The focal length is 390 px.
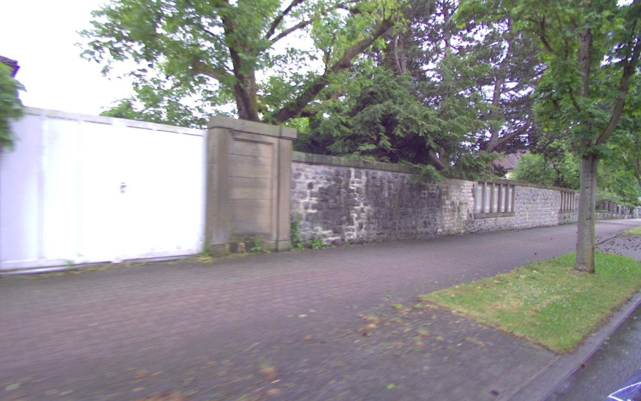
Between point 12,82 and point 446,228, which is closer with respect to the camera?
point 12,82

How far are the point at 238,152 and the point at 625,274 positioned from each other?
324 inches

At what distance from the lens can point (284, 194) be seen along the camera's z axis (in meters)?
7.93

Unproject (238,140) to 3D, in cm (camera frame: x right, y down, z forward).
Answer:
(-155, -108, 730)

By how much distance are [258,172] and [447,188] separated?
7.87m

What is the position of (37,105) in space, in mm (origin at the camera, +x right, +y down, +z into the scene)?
(-3933, -1267, 5308)

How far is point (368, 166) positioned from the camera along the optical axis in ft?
33.5

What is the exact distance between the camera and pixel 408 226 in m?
11.5

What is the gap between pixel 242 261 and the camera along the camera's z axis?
263 inches

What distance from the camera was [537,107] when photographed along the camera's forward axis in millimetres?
11552

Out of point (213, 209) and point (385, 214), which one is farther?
point (385, 214)

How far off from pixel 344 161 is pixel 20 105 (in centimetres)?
636

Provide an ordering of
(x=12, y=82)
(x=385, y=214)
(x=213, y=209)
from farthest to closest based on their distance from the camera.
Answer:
(x=385, y=214) → (x=213, y=209) → (x=12, y=82)

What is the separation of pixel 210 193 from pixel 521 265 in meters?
6.40

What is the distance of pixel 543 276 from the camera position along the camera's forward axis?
7.53 m

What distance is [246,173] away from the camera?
24.4 ft

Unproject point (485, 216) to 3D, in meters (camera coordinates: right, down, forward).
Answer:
(6.60, 0.61, 15.92)

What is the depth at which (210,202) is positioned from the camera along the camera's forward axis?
698cm

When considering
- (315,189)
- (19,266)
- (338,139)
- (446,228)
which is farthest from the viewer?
(446,228)

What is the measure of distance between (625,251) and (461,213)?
497cm

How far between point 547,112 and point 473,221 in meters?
5.96

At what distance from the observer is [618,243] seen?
14952 mm

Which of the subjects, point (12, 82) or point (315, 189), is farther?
point (315, 189)
